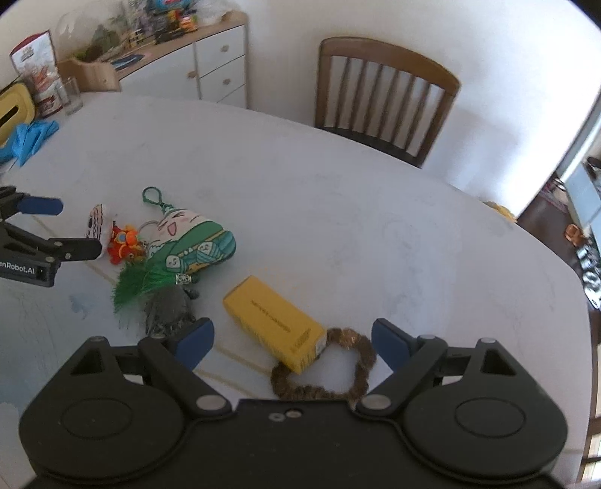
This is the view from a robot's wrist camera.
**Question:** Is the breadth of the yellow box smaller than 2 inches?
**Answer:** Yep

**Question:** Give an estimate of the overall length of the yellow box. Measure in inches.
**Answer:** Approximately 2.9 inches

**Question:** Tell which is farther away: the brown velvet scrunchie or the yellow box.
**Answer:** The brown velvet scrunchie

